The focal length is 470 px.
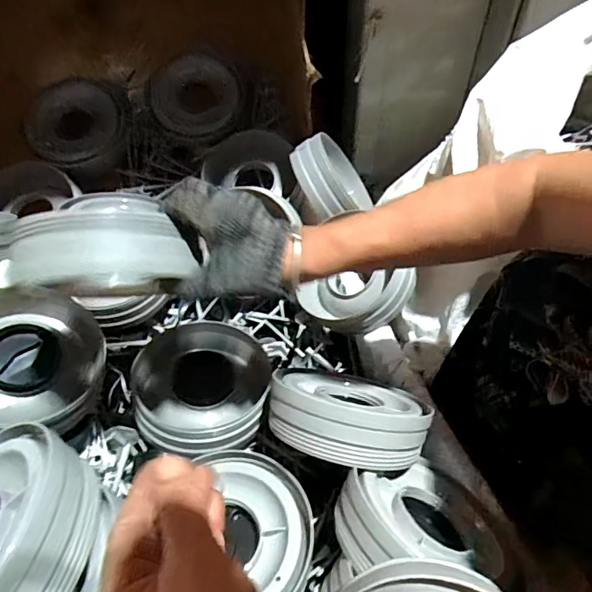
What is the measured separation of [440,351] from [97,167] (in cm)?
60.0

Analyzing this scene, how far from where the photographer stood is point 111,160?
0.764 meters

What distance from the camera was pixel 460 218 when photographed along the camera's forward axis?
356 mm

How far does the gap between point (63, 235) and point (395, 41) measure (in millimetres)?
825

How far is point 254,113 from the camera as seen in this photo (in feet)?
2.742

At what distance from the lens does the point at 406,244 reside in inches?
14.63

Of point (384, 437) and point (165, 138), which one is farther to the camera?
point (165, 138)

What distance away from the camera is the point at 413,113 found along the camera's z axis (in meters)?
1.033

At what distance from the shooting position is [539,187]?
32.3 cm

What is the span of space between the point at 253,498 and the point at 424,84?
898 mm

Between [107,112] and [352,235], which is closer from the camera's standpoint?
[352,235]

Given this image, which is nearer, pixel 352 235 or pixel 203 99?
pixel 352 235

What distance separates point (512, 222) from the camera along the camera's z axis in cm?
34.6

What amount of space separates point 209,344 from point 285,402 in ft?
0.682

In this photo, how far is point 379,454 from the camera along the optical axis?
40.5 cm

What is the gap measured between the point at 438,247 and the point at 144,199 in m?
0.512

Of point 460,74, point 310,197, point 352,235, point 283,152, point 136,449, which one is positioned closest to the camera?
point 352,235

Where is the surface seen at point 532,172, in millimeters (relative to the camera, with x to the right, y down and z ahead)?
(170, -88, 335)

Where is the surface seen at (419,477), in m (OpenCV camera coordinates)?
(0.121, 0.178, 0.458)

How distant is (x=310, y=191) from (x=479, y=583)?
50.8 centimetres

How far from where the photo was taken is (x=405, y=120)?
1045 millimetres

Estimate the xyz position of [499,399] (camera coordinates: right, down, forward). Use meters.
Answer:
(0.206, 0.105, 0.471)

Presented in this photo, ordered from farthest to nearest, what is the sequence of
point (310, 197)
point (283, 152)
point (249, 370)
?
point (283, 152) → point (310, 197) → point (249, 370)
